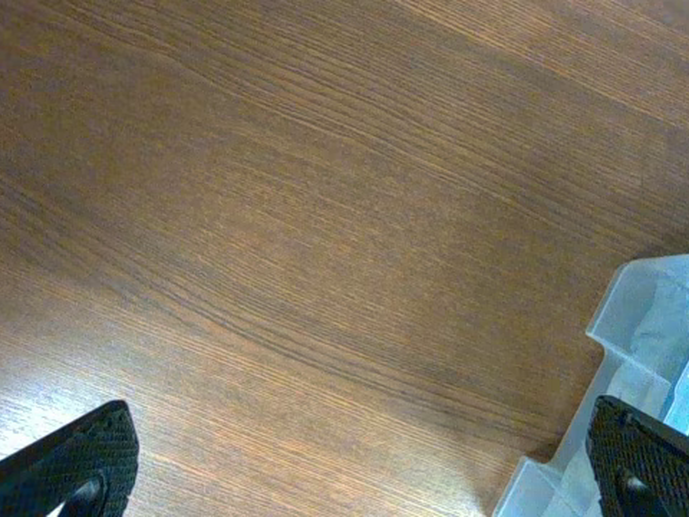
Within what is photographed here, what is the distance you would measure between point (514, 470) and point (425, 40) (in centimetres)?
33.0

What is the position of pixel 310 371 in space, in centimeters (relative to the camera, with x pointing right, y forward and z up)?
(-2.5, 34.9, -8.4)

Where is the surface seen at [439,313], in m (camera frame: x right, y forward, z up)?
(0.072, 0.346, -0.041)

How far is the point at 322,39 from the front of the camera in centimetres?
34.2

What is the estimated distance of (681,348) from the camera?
243mm

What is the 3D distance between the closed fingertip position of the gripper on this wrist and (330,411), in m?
0.267

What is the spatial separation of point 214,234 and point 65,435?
27.7cm

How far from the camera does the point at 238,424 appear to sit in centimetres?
35.1

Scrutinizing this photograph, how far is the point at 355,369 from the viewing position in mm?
348

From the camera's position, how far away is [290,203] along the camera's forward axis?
0.346 meters

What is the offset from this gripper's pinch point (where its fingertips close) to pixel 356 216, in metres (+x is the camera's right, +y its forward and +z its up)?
(0.006, 0.250, 0.065)

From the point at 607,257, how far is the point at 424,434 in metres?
0.193

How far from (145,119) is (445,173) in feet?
0.732

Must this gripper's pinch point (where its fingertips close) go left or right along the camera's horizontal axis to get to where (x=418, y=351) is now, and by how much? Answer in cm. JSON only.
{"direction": "right", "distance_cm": 5.2}

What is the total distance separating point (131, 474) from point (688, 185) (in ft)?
1.320

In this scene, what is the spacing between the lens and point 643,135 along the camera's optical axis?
0.339 m

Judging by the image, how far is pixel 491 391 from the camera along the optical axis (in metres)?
0.347

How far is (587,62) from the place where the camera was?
13.32 inches

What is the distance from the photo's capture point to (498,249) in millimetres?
344

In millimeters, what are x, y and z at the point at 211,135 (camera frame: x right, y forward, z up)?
(-97, 345, 90)

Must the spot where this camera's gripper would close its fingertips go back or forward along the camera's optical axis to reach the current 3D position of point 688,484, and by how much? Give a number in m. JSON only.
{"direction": "back", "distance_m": 0.030}

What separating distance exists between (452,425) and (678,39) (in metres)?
0.337
